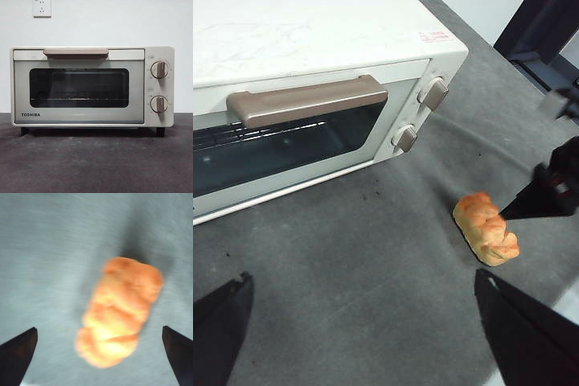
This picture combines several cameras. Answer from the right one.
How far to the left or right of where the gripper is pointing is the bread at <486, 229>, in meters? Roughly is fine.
0.16 m to the right

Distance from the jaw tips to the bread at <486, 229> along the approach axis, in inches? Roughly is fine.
13 in

